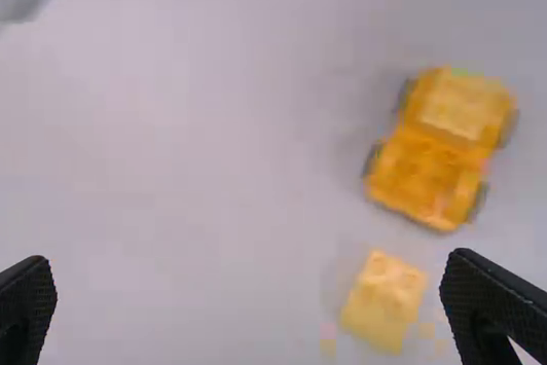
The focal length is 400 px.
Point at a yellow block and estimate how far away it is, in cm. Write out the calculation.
Position in the image: (385, 301)
Edges: (366, 339), (404, 263)
Size in pixels = sqrt((404 - 366)^2 + (339 - 263)^2) = 85 px
Physical size: about 4.5 cm
Depth = focal length * physical size / size in pixels = 400 * 4.5 / 85 = 21.2 cm
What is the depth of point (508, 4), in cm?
28.4
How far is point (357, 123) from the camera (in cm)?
27.7
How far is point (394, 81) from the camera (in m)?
0.282
